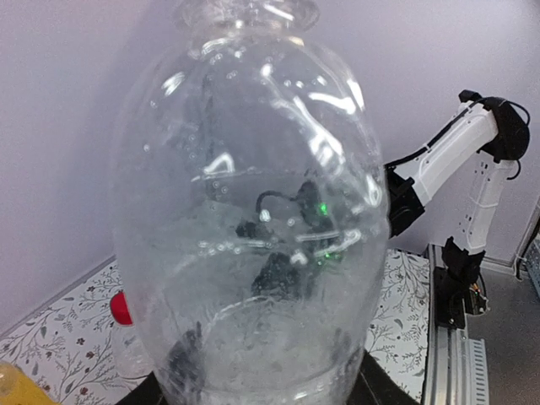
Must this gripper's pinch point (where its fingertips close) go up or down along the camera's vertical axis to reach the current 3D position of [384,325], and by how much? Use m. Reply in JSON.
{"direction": "down", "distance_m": 0.191}

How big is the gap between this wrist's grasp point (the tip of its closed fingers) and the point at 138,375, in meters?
0.258

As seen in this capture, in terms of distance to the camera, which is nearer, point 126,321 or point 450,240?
point 126,321

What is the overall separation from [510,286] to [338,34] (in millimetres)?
797

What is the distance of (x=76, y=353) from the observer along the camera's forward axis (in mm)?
382

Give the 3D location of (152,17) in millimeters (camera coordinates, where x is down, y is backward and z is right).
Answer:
(-458, -588, -290)

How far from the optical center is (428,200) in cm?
35.7

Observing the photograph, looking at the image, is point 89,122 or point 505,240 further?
point 505,240

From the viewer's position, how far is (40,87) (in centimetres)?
39.9

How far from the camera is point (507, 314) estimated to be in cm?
46.5

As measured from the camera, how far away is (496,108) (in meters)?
0.308

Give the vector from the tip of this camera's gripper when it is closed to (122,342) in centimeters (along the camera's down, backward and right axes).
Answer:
(9.4, -14.8, -14.6)

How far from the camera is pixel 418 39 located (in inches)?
21.61

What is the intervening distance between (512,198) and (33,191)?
3.647 ft

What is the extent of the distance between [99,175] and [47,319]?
0.339 meters

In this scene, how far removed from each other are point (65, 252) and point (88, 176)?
0.585 feet

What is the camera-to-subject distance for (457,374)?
36.2 centimetres

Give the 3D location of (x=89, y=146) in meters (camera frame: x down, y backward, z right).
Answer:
(-0.115, -0.540, -0.387)

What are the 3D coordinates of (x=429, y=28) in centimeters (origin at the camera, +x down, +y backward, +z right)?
(-40.3, -52.3, 38.5)

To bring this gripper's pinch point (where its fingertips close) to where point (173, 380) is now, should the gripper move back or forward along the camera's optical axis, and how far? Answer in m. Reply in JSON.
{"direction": "back", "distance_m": 0.031}

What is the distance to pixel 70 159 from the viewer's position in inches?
19.77

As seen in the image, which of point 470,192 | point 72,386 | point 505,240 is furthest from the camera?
point 505,240

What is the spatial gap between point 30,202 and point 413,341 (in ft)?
2.556

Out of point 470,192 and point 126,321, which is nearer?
point 126,321

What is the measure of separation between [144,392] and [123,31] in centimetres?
71.1

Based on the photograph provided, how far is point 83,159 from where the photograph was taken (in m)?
0.534

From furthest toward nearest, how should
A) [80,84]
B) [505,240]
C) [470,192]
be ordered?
[505,240], [80,84], [470,192]
